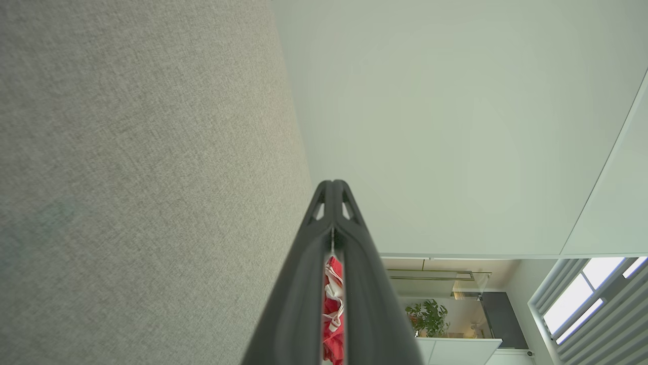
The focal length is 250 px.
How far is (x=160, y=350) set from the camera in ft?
0.536

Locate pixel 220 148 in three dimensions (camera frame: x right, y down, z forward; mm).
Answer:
(-99, -25, 235)

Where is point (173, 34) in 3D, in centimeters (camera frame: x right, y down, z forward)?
(-11.3, -10.5, 18.2)

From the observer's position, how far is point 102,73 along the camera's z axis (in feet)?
0.436

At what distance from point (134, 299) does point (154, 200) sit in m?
0.063

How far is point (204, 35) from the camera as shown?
21.6 centimetres

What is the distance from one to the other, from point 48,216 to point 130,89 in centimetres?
8.3

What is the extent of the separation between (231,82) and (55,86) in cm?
15.7

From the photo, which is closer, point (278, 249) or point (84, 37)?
point (84, 37)

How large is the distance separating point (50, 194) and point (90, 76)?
65 mm

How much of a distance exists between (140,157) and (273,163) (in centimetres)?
21.0

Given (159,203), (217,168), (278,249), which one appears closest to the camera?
(159,203)

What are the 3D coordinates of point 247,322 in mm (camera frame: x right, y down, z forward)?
(-87, 166, 276)

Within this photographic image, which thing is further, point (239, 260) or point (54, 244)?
point (239, 260)

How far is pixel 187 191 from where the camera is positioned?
0.620 ft

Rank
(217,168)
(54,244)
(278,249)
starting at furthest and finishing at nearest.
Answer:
(278,249) > (217,168) > (54,244)

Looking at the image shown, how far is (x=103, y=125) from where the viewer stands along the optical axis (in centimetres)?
13.4

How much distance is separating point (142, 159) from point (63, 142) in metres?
0.042

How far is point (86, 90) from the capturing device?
0.126 m

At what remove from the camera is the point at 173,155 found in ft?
0.589

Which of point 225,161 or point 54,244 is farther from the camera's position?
point 225,161

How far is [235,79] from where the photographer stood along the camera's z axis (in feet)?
0.874

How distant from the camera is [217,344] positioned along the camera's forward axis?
22.2 centimetres
